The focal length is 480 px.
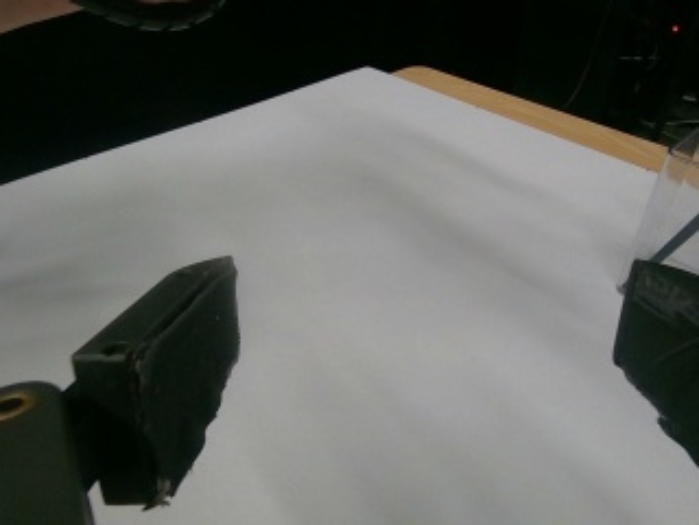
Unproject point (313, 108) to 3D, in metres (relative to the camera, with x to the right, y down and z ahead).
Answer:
(-0.041, -0.178, 0.554)

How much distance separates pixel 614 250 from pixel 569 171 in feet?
0.364

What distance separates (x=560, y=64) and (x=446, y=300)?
136.2 cm

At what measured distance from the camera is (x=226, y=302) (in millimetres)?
88

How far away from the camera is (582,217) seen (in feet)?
1.190

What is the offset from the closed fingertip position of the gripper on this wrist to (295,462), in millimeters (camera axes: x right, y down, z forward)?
(-42, 93, 126)

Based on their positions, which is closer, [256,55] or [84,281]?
[84,281]

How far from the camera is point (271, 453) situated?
242mm

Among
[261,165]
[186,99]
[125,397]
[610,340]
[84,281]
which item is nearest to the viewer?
[125,397]

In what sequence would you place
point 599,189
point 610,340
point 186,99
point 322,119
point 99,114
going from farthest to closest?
1. point 186,99
2. point 99,114
3. point 322,119
4. point 599,189
5. point 610,340

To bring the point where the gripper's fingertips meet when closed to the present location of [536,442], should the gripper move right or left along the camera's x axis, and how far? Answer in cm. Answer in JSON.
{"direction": "right", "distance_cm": 7.7}

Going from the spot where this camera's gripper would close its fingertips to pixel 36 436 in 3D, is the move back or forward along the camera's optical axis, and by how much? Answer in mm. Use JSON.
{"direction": "back", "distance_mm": 55}

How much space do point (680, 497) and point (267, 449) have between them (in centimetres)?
19.6

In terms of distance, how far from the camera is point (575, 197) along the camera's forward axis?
0.383m

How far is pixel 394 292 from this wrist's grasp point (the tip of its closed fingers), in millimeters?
208

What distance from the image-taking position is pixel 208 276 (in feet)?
0.279

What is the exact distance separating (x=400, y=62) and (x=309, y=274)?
1.156 m

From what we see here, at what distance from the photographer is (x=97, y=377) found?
6.4 centimetres

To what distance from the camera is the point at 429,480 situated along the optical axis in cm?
22.4

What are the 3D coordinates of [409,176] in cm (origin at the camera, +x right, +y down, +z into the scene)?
(5.5, -7.8, 42.8)

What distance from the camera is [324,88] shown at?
597 mm

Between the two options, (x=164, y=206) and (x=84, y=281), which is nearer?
(x=84, y=281)

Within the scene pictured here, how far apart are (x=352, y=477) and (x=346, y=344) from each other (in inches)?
3.22

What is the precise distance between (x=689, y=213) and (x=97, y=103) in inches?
37.07

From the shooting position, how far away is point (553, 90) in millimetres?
1434

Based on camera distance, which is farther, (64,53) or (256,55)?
(256,55)

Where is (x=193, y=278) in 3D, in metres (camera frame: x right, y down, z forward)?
(-0.027, 0.003, 0.083)
